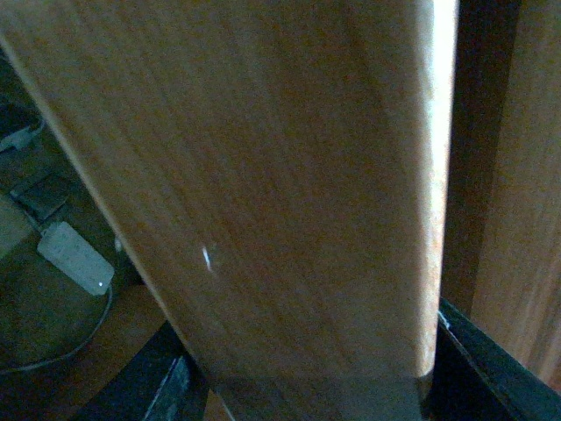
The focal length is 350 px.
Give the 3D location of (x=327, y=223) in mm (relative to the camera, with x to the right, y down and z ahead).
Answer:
(7, 1, 54)

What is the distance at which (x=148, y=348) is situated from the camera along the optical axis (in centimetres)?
7.0

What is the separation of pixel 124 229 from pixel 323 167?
35 mm

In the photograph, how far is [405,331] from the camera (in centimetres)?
6.0

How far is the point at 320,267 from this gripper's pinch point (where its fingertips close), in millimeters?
47

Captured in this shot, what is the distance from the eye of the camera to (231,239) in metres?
0.057

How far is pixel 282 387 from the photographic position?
70 millimetres

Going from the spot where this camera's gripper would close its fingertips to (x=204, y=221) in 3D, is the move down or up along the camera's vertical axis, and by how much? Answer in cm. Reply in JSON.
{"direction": "up", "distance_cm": 2.0}

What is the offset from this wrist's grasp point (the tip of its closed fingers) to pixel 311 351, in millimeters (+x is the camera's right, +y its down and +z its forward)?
(-3, 3, -38)

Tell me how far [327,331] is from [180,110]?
0.044 m

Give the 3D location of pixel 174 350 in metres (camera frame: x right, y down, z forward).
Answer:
(-0.021, 0.027, 0.070)

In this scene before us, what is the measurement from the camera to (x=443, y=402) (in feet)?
0.242

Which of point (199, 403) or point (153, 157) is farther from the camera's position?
point (199, 403)

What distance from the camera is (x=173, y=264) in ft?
0.197

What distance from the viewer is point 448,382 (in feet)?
0.234

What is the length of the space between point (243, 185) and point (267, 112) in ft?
0.037

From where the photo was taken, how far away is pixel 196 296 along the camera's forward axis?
6.2 centimetres

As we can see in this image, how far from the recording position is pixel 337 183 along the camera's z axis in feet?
0.169

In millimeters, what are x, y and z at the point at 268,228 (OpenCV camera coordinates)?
(-2, 2, 55)

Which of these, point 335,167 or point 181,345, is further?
point 181,345

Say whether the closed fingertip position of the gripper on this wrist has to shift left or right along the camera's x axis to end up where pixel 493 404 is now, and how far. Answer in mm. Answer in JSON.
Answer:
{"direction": "right", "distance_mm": 28}
